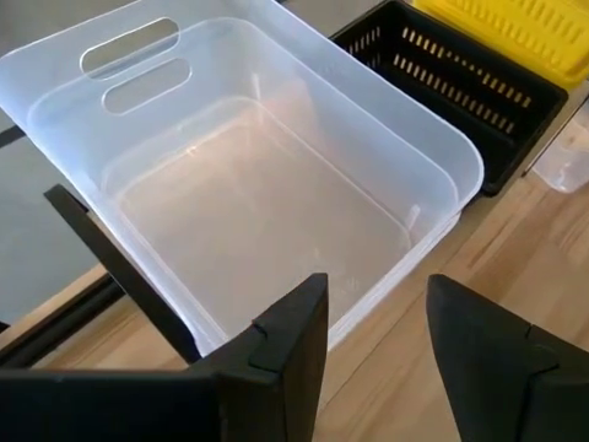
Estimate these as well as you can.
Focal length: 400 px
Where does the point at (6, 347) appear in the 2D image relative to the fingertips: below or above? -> In the 2D image, the point at (6, 347) is below the fingertips.
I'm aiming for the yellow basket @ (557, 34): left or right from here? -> Easy: right.
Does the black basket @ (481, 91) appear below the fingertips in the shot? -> No.
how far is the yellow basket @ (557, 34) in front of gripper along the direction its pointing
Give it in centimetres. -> Something like 22.4 centimetres.
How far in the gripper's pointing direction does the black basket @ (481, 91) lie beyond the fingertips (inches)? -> Looks like 9.2 inches.
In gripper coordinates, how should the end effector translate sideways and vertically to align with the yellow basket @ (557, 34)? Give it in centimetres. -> It's 14.3 centimetres to the right and 8.8 centimetres up.
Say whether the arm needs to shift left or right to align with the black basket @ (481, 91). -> I'm going with right.
